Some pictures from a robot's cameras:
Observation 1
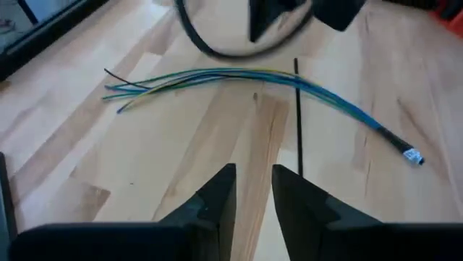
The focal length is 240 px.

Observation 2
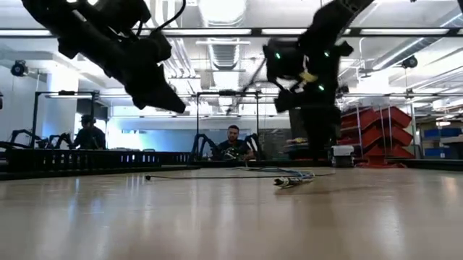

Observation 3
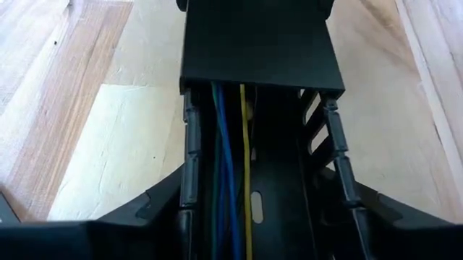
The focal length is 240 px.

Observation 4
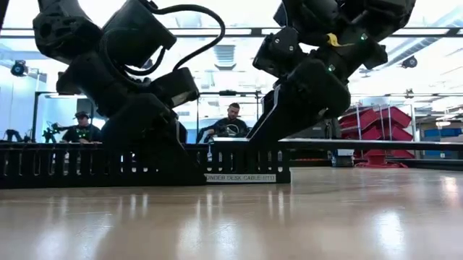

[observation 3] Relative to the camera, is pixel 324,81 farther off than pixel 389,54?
no
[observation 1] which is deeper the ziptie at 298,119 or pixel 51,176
The ziptie at 298,119 is further.
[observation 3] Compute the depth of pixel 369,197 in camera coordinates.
Depth: 2.8 inches.
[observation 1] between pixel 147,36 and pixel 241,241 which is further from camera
The more distant is pixel 147,36.
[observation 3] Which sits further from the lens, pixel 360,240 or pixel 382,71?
It's pixel 382,71.
